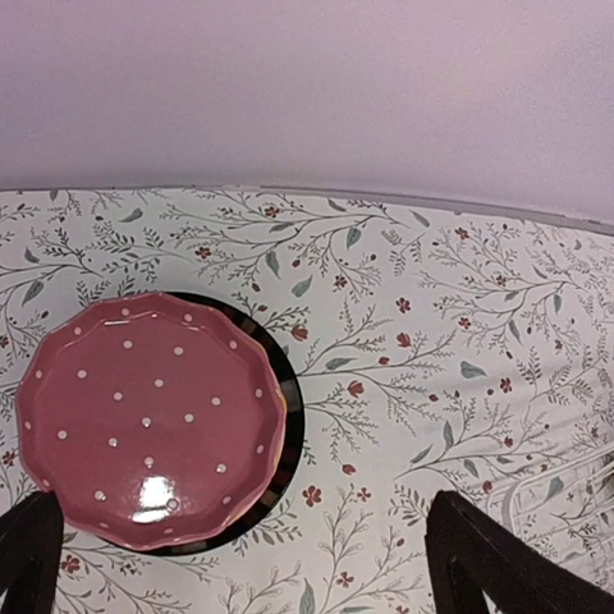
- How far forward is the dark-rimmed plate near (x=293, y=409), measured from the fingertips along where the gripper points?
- 8.2 inches
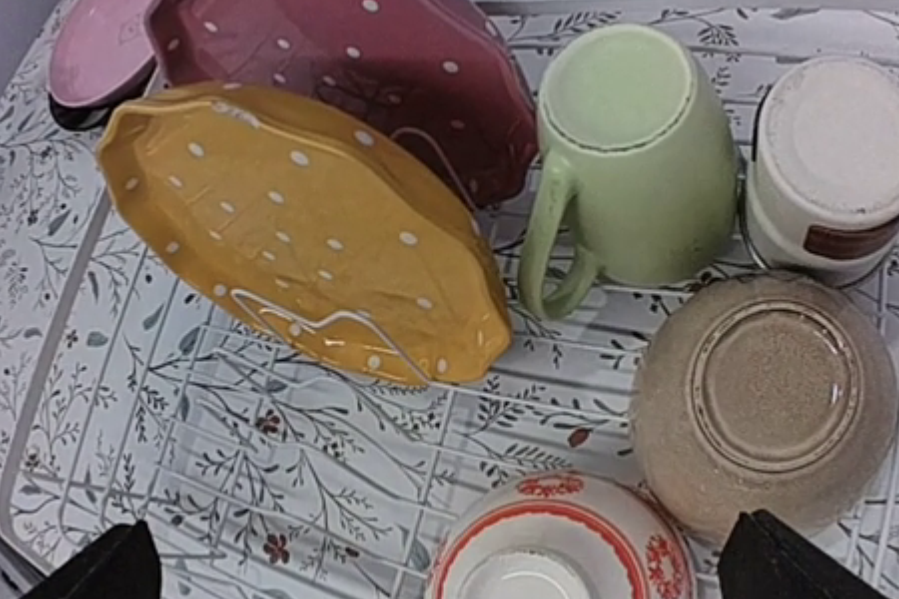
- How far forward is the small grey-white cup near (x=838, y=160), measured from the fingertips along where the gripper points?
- 4.9 inches
